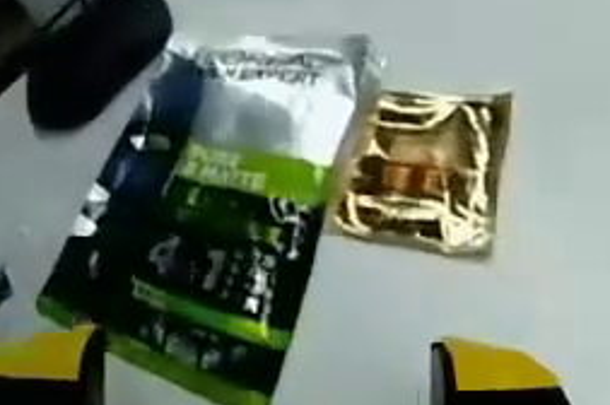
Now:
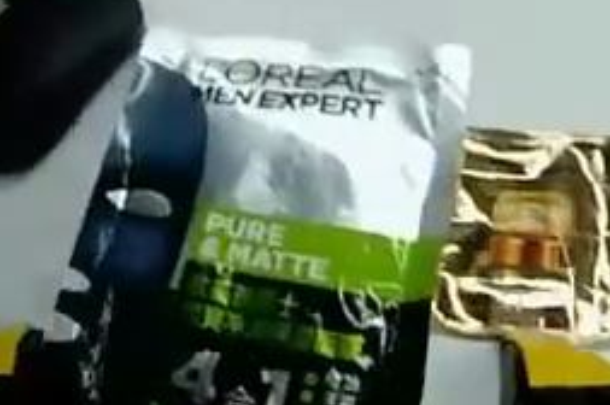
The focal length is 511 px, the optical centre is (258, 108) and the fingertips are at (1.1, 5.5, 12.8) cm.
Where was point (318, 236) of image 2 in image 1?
[262, 160]
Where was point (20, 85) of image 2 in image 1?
[80, 68]
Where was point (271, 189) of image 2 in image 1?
[236, 131]
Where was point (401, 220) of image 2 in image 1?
[322, 151]
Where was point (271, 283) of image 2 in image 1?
[225, 191]
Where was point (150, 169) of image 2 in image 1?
[161, 121]
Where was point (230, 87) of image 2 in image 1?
[222, 67]
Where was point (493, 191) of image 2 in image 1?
[393, 135]
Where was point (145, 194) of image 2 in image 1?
[156, 137]
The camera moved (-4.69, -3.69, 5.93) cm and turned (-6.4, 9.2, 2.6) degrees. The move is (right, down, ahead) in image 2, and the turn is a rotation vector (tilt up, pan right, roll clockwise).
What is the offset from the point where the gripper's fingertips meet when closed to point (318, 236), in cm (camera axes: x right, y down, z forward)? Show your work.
Same point in image 1: (262, 160)
Lens distortion: small
Corrected for the turn = (262, 160) rotated by (6.4, -9.2, -2.6) degrees = (181, 105)
Parallax in x = 181 - 318 = -137 px
Pixels from centre = 181 - 258 = -77 px
Depth = (focal length * move right - pixels from centre * move ahead) / parallax = (511 * (-4.69) - (-77) * 5.93) / (-137) = (-2396.59 - (-456.61)) / (-137) = -1939.98 / (-137) = 14.2 cm
Right of the camera = (x - centre x) * depth / focal length = (318 - 258) * 14.2 / 511 = 1.7 cm
Down from the camera = (y - centre y) * depth / focal length = (236 - 108) * 14.2 / 511 = 3.6 cm
From the fingertips = (right, down, depth) - fingertips = (1.7, 3.6, 14.2) - (1.1, 5.5, 12.8) = (0.6, -1.9, 1.4) cm
If I closed now, would that point be between the fingertips? no
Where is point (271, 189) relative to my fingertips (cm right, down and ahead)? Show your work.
Same point in image 1: (236, 131)
Lens distortion: small
Corrected for the turn = (236, 131) rotated by (6.4, -9.2, -2.6) degrees = (152, 77)
Parallax in x = 152 - 271 = -119 px
Pixels from centre = 152 - 258 = -106 px
Depth = (focal length * move right - pixels from centre * move ahead) / parallax = (511 * (-4.69) - (-106) * 5.93) / (-119) = (-2396.59 - (-628.58)) / (-119) = -1768.01 / (-119) = 14.9 cm
Right of the camera = (x - centre x) * depth / focal length = (271 - 258) * 14.9 / 511 = 0.4 cm
Down from the camera = (y - centre y) * depth / focal length = (189 - 108) * 14.9 / 511 = 2.4 cm
From the fingertips = (right, down, depth) - fingertips = (0.4, 2.4, 14.9) - (1.1, 5.5, 12.8) = (-0.7, -3.1, 2.1) cm
If I closed now, would that point be between the fingertips? no
